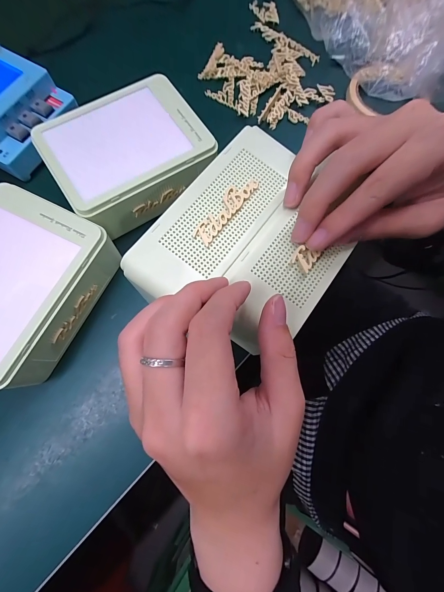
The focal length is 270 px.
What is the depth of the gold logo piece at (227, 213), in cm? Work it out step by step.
Endpoints: (252, 180), (201, 241)
True size ≈ 5.0 cm
Apparent size = √((252 − 201)² + (241 − 180)²) = 80 px
Depth = focal length × true size ÷ apparent size = 270 × 5.0 ÷ 80 = 16.9 cm
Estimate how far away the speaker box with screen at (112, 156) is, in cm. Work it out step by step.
Endpoints: (62, 193), (195, 113)
True size ≈ 15.0 cm
Apparent size = √((195 − 62)² + (193 − 113)²) = 155 px
Depth = focal length × true size ÷ apparent size = 270 × 15.0 ÷ 155 = 26.1 cm
